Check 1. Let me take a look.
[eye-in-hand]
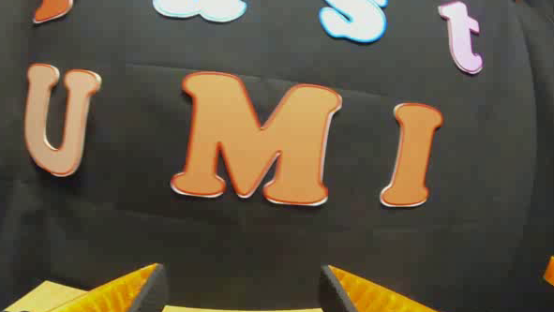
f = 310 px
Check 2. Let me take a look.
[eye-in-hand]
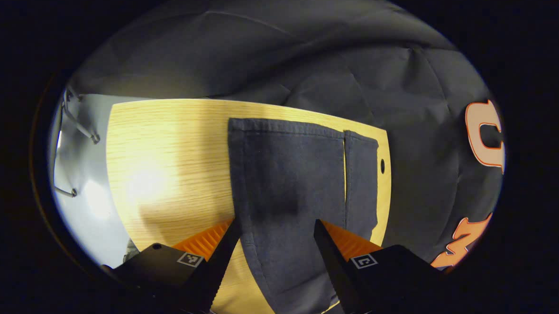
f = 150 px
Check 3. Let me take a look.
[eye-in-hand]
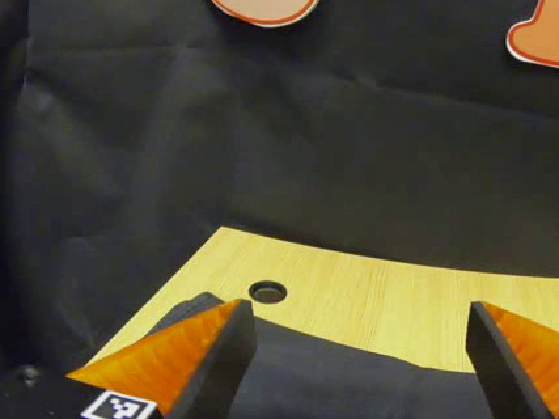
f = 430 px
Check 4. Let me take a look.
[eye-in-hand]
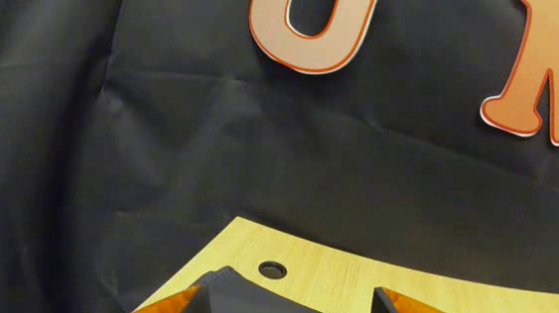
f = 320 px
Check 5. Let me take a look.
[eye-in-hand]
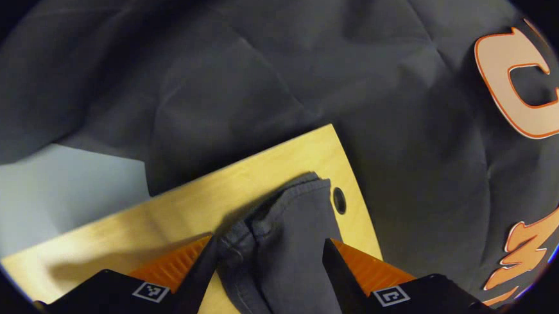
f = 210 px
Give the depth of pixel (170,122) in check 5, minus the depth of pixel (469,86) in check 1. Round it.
-30 cm.
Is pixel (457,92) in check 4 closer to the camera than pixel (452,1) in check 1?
Yes.
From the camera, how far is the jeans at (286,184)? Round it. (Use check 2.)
Approx. 20 cm.
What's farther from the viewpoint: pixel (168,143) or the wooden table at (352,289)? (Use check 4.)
Pixel (168,143).
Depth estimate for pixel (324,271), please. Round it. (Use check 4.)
Approx. 62 cm.
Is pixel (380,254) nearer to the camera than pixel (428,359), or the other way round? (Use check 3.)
Pixel (428,359).
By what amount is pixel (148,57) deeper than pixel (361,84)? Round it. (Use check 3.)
Approx. 9 cm.
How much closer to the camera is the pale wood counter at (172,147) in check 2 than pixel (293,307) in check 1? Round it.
70 cm.
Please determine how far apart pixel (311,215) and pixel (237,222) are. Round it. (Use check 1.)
Approx. 20 cm.
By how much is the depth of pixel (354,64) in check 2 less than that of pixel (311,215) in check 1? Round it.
29 cm.
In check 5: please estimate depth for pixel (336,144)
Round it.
Approx. 45 cm.
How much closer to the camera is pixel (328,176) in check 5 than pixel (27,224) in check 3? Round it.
37 cm.
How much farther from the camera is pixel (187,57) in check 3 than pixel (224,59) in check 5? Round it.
19 cm.
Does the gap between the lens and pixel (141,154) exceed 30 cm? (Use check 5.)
Yes.
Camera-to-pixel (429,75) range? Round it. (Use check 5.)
Approx. 31 cm.
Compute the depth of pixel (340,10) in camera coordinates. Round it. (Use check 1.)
Approx. 76 cm.
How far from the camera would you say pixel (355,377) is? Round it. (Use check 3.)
Approx. 46 cm.
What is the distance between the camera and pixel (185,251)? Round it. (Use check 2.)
Approx. 6 cm.
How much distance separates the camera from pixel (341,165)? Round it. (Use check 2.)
Approx. 29 cm.
